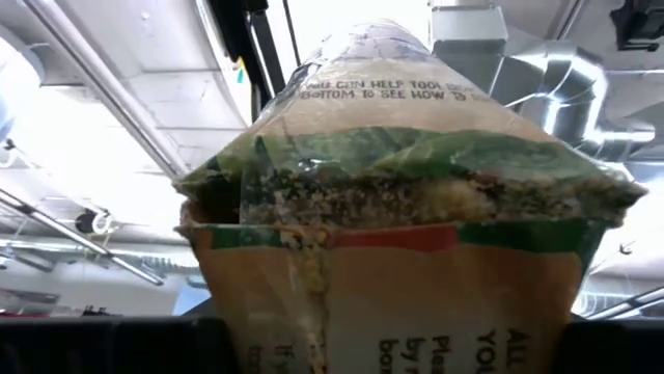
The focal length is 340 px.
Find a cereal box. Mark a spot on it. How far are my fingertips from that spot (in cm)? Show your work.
Where the fingertips would meet: pixel (362, 247), depth: about 10.9 cm
Cereal box: pixel (394, 208), depth: about 5.7 cm
Forward = object depth - fingertip depth = 5.7 - 10.9 = -5.2 cm
Right of the fingertips: about 0.0 cm
Down from the fingertips: about -1.5 cm
Distance = sqrt(forward^2 + right^2 + down^2) = sqrt((-5.2)^2 + 0.0^2 + (-1.5)^2) = 5.4 cm
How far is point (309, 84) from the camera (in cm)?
8.0
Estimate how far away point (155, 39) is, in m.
2.320
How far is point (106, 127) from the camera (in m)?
3.119
